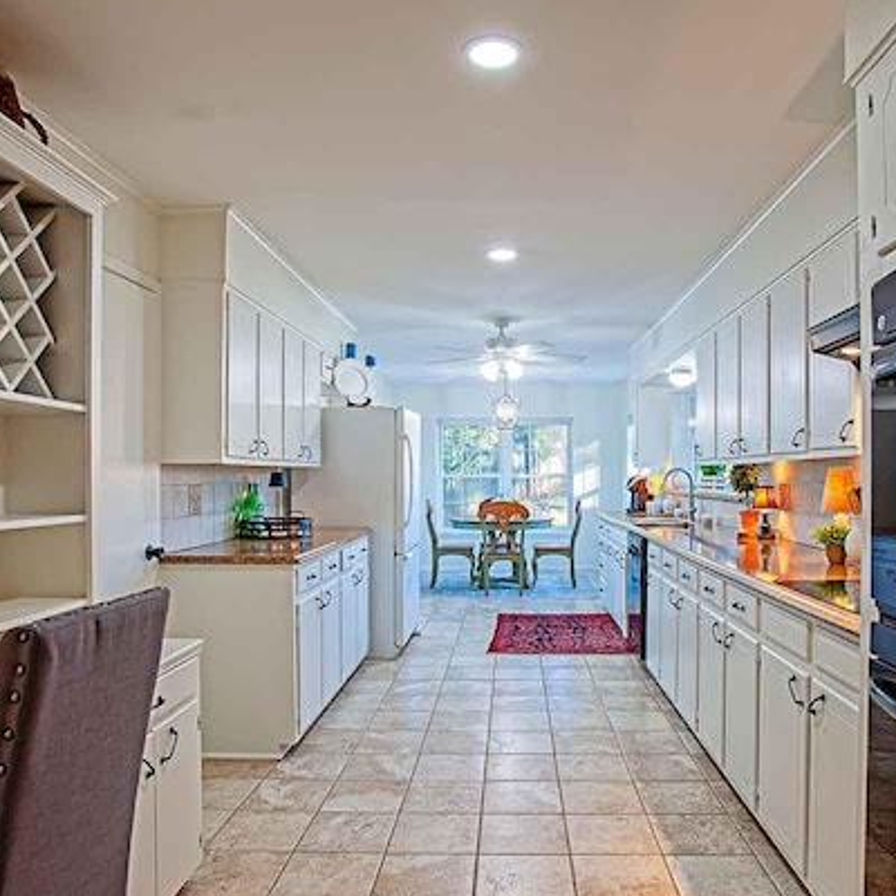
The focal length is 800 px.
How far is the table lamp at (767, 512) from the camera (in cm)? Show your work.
Edge pixels: (765, 484), (765, 539)
Physical size ≈ 30.8 cm
Size in pixels = 539 - 484 = 55 px
Distance from the camera = focal length × physical size / size in pixels = 800 × 30.8 / 55 = 448.0 cm
